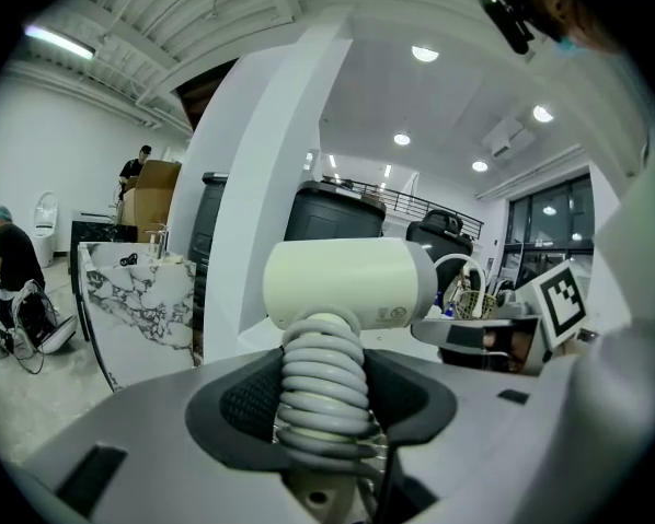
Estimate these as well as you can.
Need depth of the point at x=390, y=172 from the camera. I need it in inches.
229.2

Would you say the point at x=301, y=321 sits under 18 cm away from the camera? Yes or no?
Yes.

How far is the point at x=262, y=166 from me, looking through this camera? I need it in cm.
55.8

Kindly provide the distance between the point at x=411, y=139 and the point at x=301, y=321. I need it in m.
7.080

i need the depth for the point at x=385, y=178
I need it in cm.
594.8

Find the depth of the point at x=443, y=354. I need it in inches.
5.4

